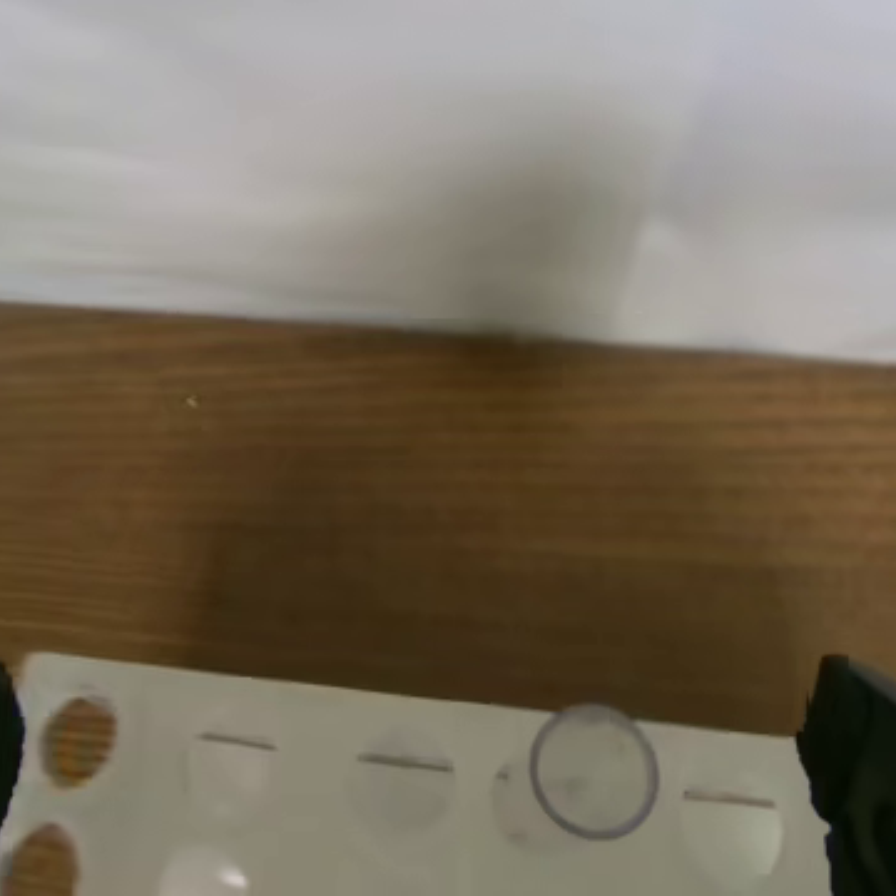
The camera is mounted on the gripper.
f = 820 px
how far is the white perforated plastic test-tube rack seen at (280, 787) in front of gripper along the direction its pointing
Approximately 22 mm.
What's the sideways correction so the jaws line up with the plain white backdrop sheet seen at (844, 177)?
107 mm to the right.
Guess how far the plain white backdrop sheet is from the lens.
Approximately 219 mm.
